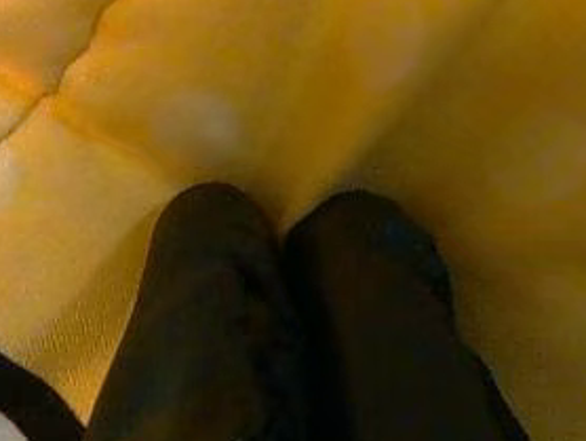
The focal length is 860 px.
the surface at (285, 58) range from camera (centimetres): 8.9
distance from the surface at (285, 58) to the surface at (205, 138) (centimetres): 1.2
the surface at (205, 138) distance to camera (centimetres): 9.2
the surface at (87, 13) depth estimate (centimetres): 8.8
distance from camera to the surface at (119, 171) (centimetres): 9.3
